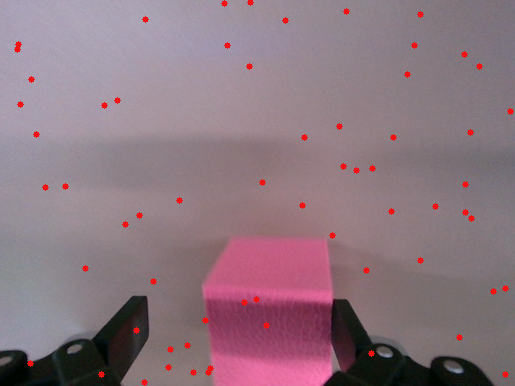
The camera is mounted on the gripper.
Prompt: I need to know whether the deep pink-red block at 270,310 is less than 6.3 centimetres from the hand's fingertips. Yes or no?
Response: yes

